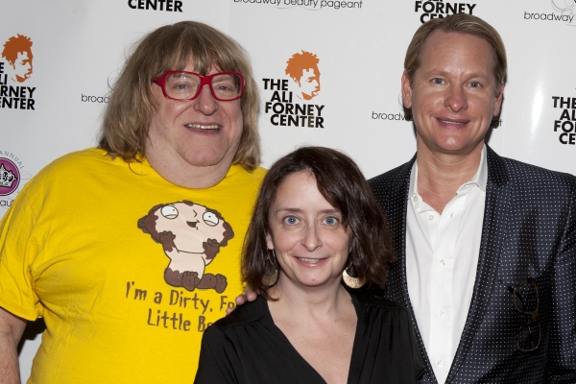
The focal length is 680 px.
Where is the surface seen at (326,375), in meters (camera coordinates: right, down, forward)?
(0.11, 0.52, 1.91)

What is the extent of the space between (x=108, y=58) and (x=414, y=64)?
1.51 meters

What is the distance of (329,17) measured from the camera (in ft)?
10.5

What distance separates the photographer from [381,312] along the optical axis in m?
2.09

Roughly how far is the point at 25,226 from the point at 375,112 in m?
1.65

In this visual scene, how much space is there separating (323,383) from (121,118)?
4.06 ft

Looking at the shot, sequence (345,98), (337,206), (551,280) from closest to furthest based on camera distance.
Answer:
(337,206) → (551,280) → (345,98)

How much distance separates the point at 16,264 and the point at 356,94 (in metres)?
1.68

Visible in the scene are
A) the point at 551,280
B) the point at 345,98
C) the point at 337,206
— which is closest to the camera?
the point at 337,206

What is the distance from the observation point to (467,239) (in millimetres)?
2406

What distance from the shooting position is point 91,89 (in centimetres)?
327

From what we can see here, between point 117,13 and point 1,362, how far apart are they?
1716 millimetres

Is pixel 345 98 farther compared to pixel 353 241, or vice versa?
pixel 345 98

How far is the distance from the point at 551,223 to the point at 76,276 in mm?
1621

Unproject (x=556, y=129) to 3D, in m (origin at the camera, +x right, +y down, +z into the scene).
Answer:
(1.24, -0.29, 3.13)

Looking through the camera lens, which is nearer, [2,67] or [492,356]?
[492,356]

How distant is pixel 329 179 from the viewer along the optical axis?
6.50 ft

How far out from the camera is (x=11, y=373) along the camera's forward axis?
2.38 m

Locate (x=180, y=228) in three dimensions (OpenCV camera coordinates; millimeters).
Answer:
(-369, 123, 2320)

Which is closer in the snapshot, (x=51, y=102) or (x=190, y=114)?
(x=190, y=114)

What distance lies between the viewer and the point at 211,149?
2.42 metres

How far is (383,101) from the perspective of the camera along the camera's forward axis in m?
3.20

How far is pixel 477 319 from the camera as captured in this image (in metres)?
2.26
